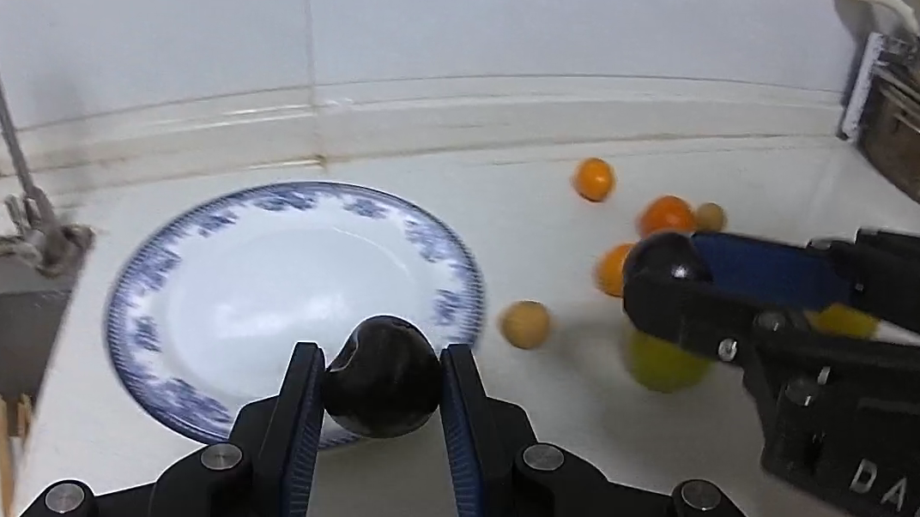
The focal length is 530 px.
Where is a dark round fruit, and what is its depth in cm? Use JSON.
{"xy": [382, 387], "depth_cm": 10.9}
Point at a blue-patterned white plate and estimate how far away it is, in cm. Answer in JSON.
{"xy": [233, 293], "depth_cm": 30.9}
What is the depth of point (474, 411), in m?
0.09
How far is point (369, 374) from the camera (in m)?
0.11
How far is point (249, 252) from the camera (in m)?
0.34
